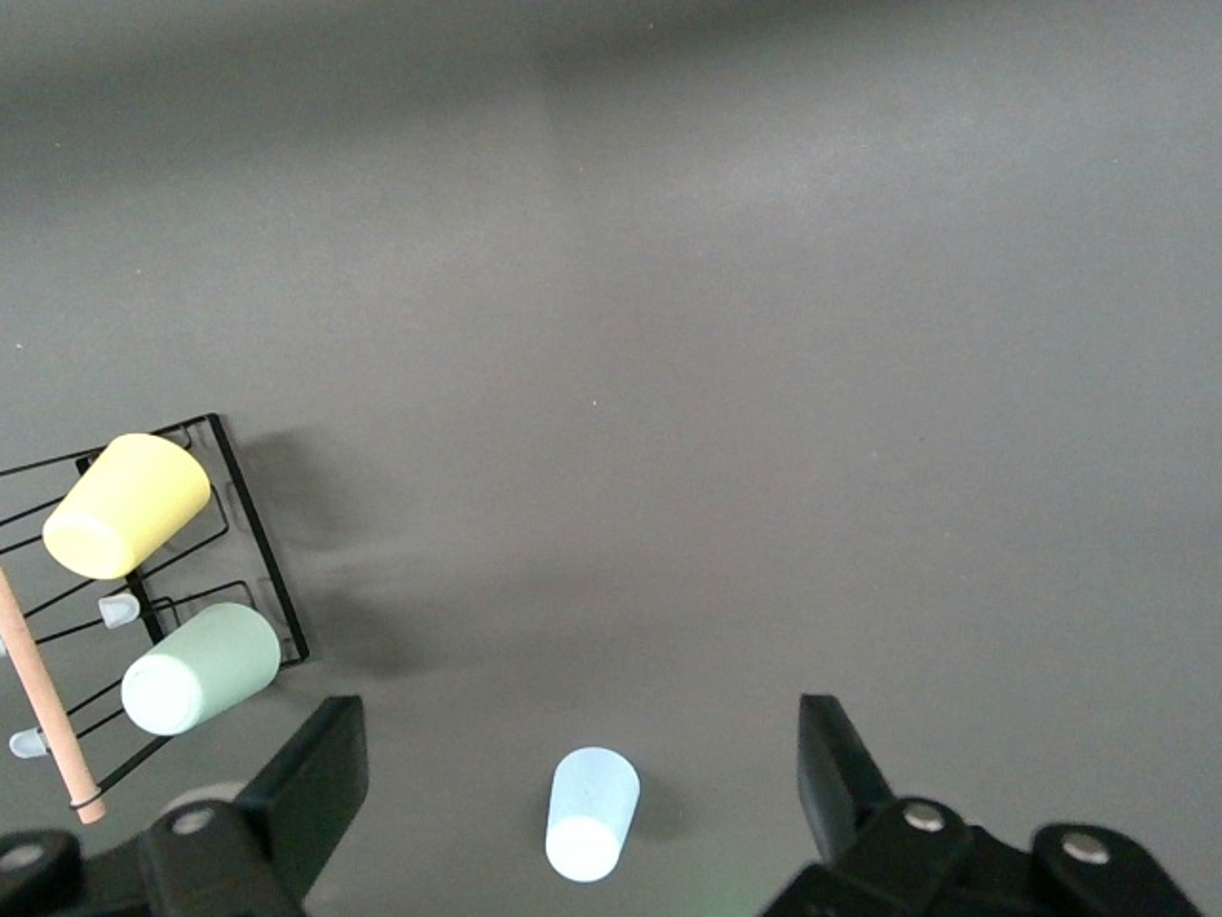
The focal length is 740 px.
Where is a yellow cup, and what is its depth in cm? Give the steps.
Position in the image: (125, 505)
Edge pixels: (86, 470), (161, 546)
Size in the image = √((161 - 86)² + (546 - 470)²) = 107 px
Physical size ≈ 6.9 cm
Depth = focal length · physical size / size in the image = 740 · 6.9 / 107 = 47.7 cm
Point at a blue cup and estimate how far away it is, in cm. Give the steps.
Position in the image: (589, 812)
Edge pixels: (573, 879), (605, 749)
Size in the image = √((605 - 573)² + (879 - 749)²) = 134 px
Physical size ≈ 10.3 cm
Depth = focal length · physical size / size in the image = 740 · 10.3 / 134 = 56.9 cm
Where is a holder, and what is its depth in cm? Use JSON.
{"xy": [254, 537], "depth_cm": 63.2}
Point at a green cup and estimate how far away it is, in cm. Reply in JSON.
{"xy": [201, 665], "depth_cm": 50.5}
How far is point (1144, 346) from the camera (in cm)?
53.3
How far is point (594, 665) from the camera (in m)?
0.63
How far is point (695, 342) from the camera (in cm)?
56.4
